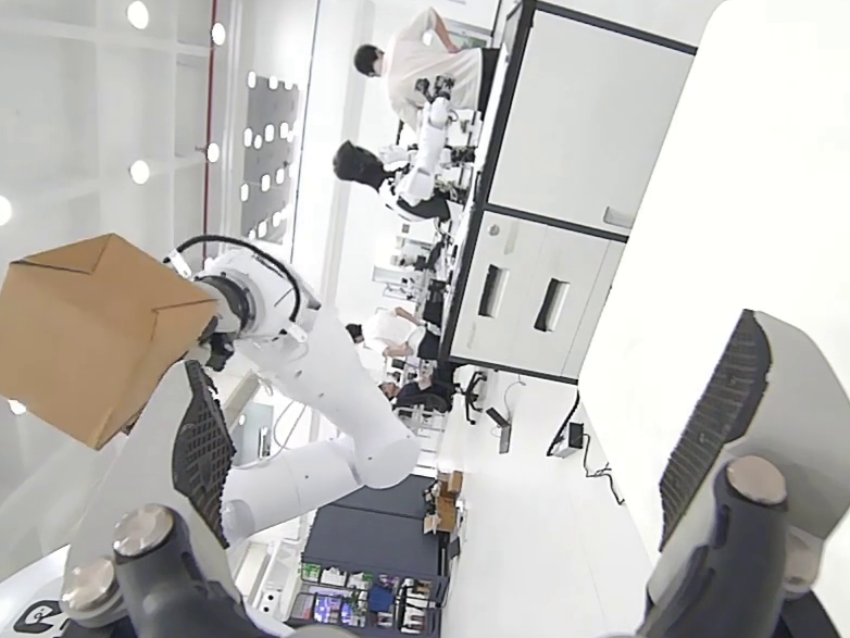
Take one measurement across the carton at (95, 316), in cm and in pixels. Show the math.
Real span ≈ 11.0 cm
Edges: (35, 416), (138, 247)
Apparent span = √((138 - 35)² + (416 - 247)²) = 198 px
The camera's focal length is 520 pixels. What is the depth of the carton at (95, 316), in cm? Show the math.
Distance from the camera = focal length · real span / apparent span = 520 · 11.0 / 198 = 28.9 cm
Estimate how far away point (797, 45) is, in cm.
48.4
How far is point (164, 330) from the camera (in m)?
0.292
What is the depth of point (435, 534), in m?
5.096
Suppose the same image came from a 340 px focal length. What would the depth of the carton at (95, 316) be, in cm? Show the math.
Distance from the camera = focal length · real span / apparent span = 340 · 11.0 / 198 = 18.9 cm
